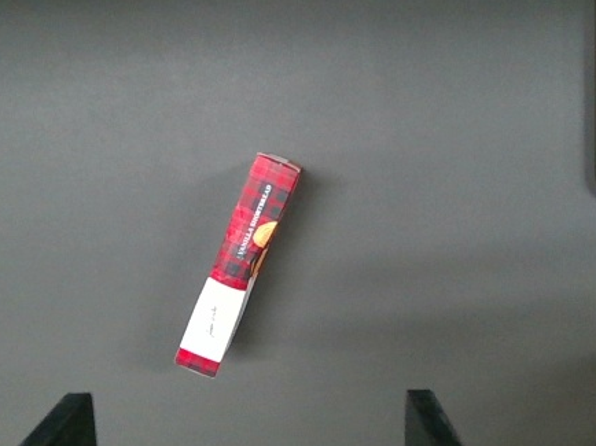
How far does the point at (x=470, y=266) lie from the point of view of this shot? ~565 millimeters.
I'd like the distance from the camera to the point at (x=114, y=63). ~541 millimeters.
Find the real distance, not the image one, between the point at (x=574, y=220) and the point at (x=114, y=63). ~503 millimeters.
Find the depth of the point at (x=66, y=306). ~572 millimeters.
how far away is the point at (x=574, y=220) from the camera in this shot ~560 millimeters.
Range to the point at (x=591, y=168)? ~553 millimeters.
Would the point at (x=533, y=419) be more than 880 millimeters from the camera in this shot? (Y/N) N.
